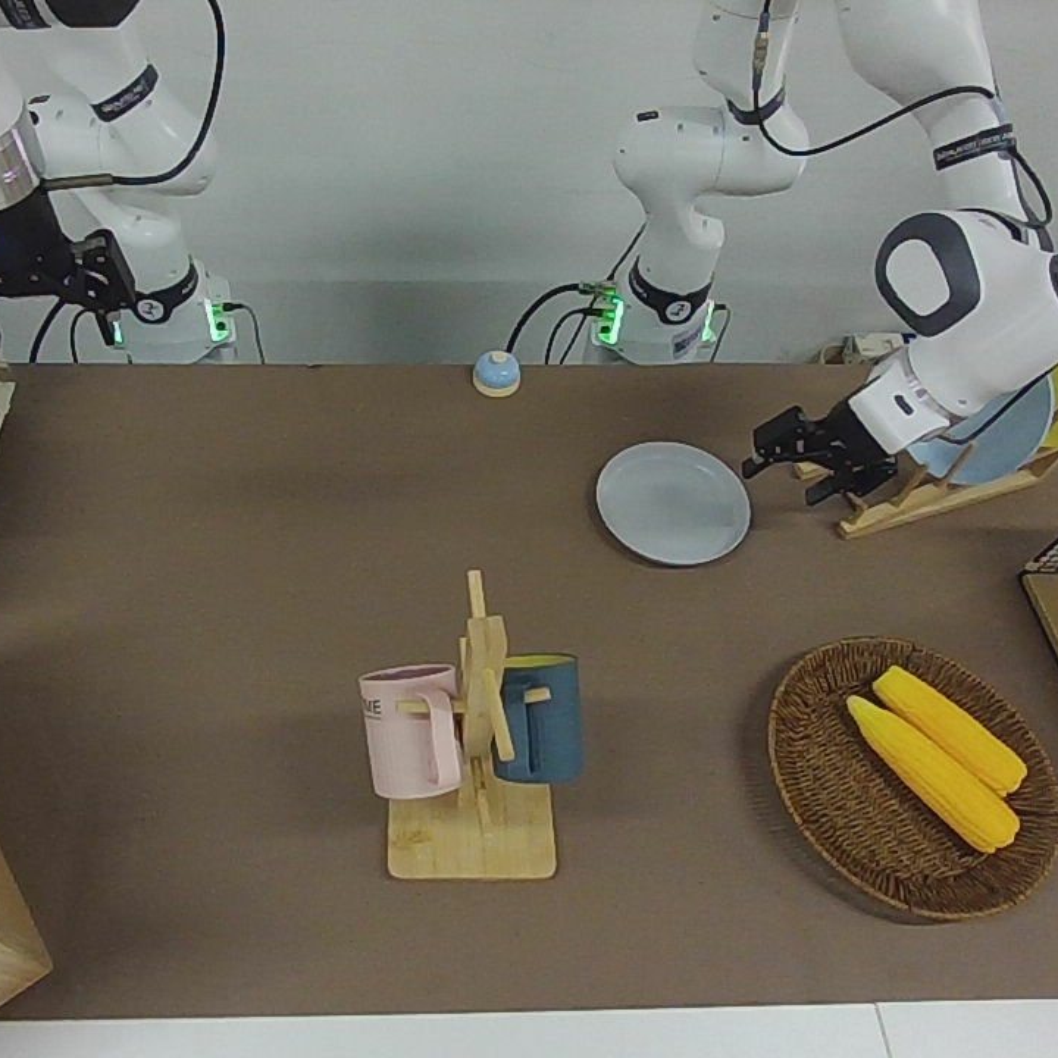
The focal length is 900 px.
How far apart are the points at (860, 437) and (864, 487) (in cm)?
11.8
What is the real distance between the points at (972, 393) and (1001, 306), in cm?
8.2
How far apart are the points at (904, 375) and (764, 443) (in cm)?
15.1
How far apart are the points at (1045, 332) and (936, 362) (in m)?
0.087
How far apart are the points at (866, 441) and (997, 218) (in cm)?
22.5
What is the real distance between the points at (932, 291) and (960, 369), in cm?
7.3
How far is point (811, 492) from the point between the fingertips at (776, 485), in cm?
4.4
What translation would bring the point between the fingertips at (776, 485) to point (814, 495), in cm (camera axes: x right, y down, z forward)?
4.4, 1.2, 0.0
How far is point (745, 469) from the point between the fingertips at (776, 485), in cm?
5.6
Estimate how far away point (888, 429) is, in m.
0.819
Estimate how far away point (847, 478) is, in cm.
96.9
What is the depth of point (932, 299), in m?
0.793
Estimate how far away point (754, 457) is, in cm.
98.3
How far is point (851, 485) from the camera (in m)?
0.994
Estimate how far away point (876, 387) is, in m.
0.830
